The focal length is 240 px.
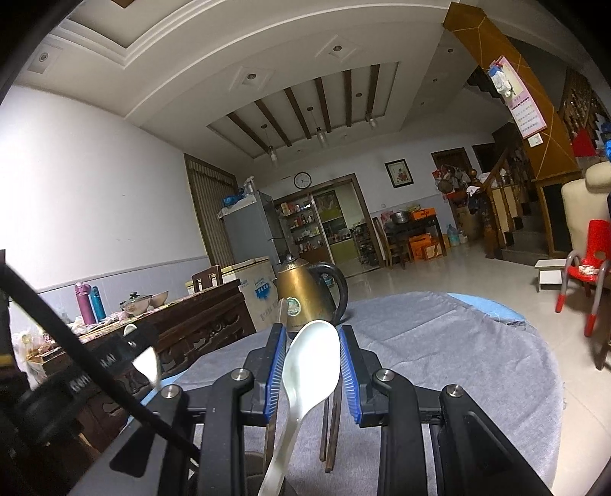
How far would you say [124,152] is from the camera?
1.519 m

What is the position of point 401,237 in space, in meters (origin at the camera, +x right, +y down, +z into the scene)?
(1.736, -0.603, 4.170)

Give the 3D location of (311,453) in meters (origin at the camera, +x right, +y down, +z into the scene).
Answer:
(0.001, 0.228, 0.223)

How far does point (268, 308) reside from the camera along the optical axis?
241.5 centimetres

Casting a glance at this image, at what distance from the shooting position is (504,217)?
2272mm

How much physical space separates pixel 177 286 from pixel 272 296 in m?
1.082

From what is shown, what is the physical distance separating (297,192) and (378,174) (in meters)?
1.761

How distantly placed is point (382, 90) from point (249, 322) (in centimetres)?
368.2

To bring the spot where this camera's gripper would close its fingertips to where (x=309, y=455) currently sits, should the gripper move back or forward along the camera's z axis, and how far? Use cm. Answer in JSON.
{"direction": "forward", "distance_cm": 9.1}

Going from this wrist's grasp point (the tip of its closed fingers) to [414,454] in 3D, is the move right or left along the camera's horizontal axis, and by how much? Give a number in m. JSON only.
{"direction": "right", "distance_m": 0.027}

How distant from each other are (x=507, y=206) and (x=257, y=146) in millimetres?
4028

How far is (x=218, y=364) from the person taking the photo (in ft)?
1.988

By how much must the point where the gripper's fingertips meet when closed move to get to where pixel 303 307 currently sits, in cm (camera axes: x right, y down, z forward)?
(-2.0, 6.8, 50.1)

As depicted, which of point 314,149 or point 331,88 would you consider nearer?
point 331,88

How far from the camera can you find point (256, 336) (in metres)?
0.787

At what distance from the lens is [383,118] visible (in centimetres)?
363.4

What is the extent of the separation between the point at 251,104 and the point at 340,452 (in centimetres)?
328.7

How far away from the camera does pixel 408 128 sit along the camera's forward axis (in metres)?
4.148

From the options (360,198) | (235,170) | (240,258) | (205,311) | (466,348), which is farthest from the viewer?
(360,198)

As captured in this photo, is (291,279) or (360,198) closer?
(291,279)

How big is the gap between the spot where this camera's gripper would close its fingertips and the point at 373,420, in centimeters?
6.8

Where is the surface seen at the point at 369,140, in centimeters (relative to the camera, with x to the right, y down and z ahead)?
(127.1, -275.2, 435.8)

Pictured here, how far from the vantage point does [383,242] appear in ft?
15.056

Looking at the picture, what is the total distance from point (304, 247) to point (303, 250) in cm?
10.5

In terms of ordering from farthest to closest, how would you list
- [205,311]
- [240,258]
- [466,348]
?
[240,258], [205,311], [466,348]

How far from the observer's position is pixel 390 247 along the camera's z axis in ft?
14.508
